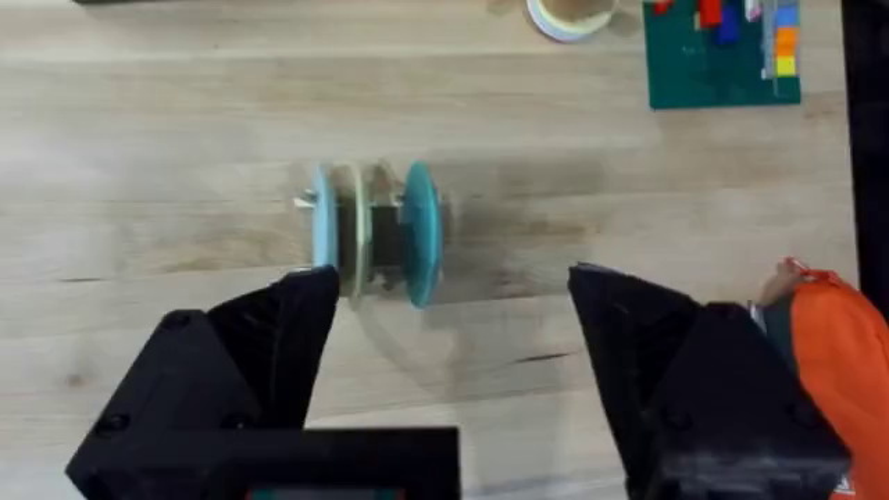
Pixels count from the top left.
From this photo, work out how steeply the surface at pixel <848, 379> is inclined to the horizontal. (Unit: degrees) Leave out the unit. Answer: 47
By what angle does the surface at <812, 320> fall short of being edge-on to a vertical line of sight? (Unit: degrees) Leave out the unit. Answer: 26
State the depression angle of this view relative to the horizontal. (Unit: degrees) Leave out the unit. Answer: 83
